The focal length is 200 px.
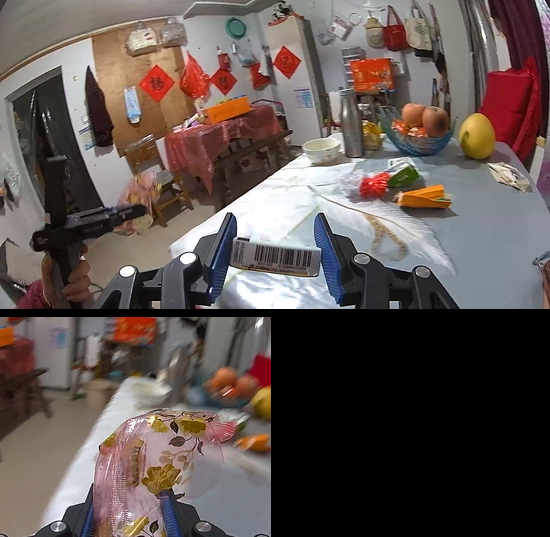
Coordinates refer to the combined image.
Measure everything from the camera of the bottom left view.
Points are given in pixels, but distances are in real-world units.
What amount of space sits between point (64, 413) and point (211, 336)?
1941 millimetres

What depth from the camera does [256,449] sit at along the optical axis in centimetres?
47.1

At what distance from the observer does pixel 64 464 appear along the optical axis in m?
1.366

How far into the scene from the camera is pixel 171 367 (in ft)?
2.074

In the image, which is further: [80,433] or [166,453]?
[80,433]

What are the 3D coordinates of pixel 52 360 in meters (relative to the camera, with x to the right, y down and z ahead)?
(-1.068, -0.879, 2.367)

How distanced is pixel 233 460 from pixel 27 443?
1542 millimetres

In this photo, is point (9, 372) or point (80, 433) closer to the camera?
point (9, 372)

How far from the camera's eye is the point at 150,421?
0.113 m

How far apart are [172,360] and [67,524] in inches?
24.76

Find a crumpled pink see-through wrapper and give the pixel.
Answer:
(153, 467)

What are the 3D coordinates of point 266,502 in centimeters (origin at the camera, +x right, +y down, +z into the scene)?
(25.7, 14.4, 31.5)

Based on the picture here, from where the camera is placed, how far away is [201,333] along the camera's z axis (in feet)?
7.391

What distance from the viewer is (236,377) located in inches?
25.55

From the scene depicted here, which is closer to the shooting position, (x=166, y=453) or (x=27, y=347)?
(x=166, y=453)

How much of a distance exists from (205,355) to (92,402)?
1475 mm

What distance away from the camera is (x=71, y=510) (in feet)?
0.284

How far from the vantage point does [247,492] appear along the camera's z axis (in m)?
0.340
